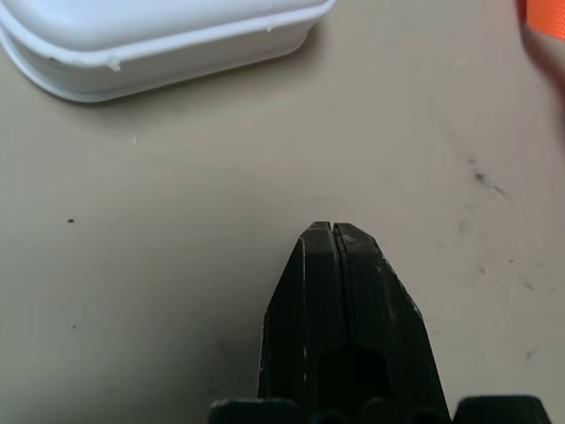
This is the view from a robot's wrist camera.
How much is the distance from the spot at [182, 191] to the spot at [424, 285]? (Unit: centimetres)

8.8 centimetres.

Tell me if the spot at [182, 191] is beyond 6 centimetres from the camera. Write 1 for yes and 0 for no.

1

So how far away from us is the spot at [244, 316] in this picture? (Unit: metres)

0.125 metres.

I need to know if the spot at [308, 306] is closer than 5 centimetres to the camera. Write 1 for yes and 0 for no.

0

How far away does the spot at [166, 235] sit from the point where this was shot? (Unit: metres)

0.120 metres.

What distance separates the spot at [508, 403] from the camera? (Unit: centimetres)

6.5 centimetres.

